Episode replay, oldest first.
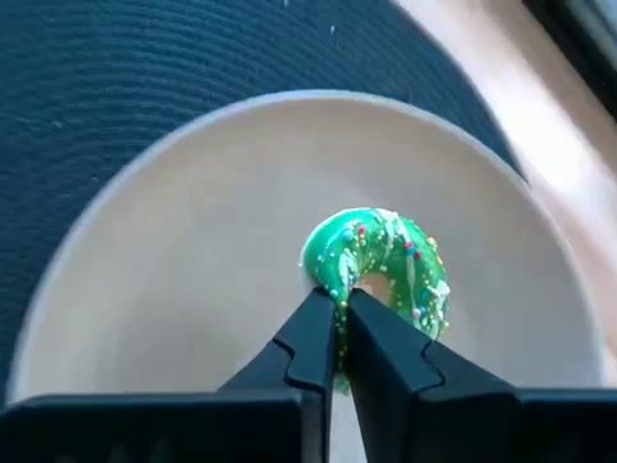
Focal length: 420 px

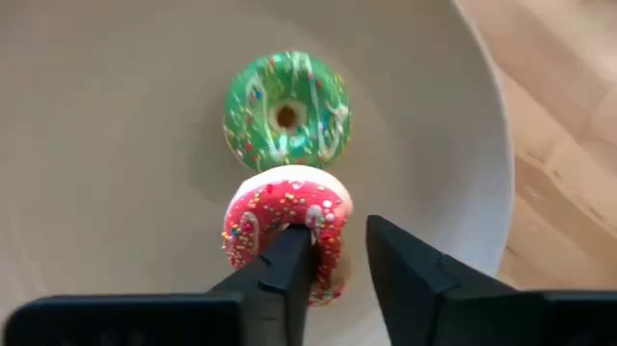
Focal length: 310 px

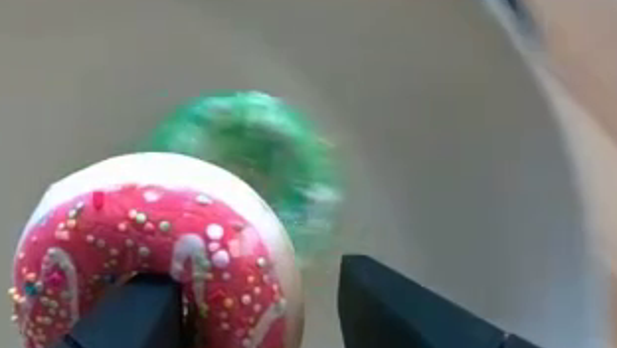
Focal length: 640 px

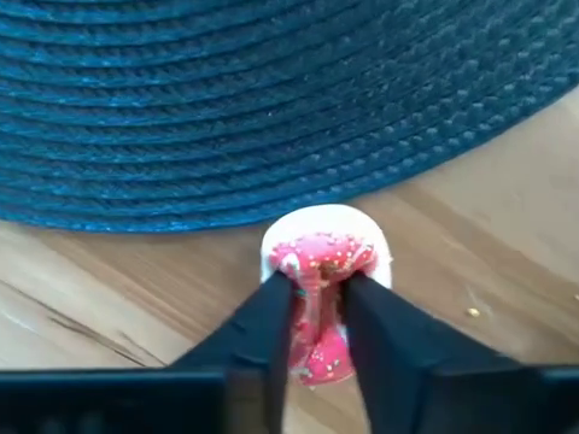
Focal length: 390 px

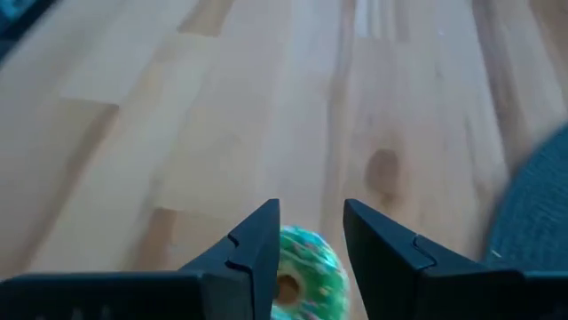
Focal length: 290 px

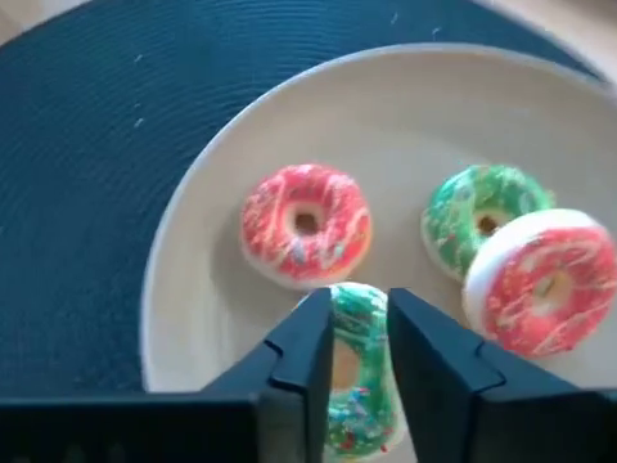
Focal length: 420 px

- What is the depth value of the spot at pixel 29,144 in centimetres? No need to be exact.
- 21 cm.
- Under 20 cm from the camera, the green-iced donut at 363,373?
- Yep.
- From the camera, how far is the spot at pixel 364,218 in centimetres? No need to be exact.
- 15 cm.
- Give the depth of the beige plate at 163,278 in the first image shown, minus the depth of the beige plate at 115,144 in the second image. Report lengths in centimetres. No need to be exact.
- 3 cm.
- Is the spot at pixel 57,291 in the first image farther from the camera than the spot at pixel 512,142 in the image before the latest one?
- Nope.
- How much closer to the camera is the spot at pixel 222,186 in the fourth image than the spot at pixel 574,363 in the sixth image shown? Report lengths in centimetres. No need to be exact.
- 3 cm.
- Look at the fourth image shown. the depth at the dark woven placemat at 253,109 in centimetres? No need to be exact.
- 10 cm.
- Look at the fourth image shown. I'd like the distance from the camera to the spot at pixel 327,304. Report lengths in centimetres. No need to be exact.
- 10 cm.
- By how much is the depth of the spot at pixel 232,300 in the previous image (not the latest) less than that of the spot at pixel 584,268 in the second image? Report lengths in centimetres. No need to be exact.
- 13 cm.
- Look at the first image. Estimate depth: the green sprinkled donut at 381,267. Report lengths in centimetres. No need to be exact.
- 12 cm.
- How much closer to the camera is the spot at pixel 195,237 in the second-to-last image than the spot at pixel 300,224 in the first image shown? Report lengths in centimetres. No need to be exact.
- 3 cm.
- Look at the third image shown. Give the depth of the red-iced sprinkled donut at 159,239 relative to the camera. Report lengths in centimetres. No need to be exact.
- 9 cm.
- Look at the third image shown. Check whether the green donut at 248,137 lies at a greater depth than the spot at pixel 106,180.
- Yep.
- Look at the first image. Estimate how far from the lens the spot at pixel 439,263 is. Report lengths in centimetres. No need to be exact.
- 13 cm.
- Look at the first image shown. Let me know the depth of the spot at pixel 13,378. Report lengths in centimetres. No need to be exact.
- 13 cm.
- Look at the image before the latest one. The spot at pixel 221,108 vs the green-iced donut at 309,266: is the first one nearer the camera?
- Nope.
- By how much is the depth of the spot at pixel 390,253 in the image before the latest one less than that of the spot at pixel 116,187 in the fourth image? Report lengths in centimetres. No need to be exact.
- 5 cm.
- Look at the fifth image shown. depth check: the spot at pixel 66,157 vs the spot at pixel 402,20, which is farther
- The spot at pixel 402,20.
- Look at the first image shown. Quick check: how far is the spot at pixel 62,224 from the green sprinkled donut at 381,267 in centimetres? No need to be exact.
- 11 cm.
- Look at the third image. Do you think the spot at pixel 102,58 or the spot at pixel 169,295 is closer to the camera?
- The spot at pixel 169,295.
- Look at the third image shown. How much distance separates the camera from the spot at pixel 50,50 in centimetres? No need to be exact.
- 15 cm.
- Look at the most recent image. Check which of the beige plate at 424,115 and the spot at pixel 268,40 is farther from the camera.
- The spot at pixel 268,40.
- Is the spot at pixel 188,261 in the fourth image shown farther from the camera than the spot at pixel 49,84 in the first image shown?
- Nope.
